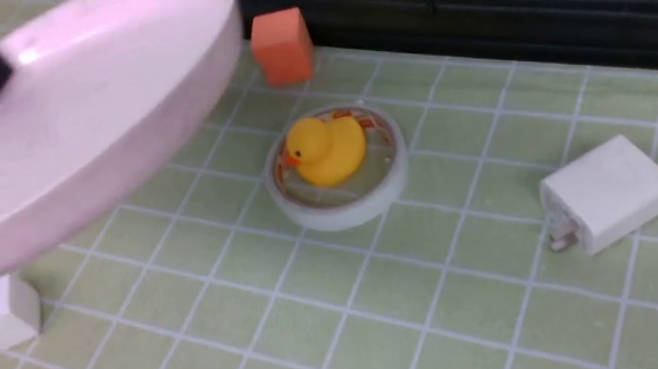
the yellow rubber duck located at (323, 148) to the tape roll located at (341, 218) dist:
1.7 inches
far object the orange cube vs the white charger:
the orange cube
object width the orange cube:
1.7 inches
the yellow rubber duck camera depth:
16.3 inches
